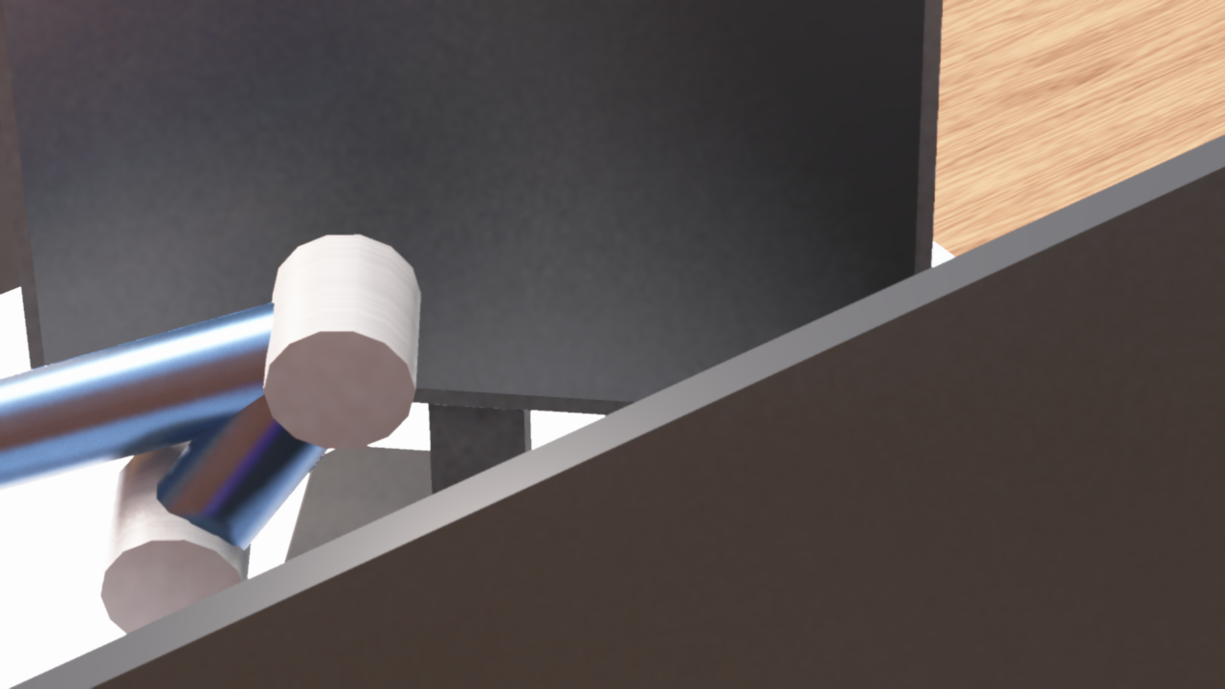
### Compute the depth of the monitor at (x=490, y=169) in camera coordinates. In centimetres, please. Roughly is fine.
226

### Point (x=833, y=388) is how far from the monitor at (x=490, y=169) (centimetres)? Roughly is fine.
43

### depth of point (x=833, y=388)
In centimetres, please. Roughly is fine.
187

### How far is point (x=455, y=188) from me, looking through this camera (centimetres)? Roughly is fine.
227

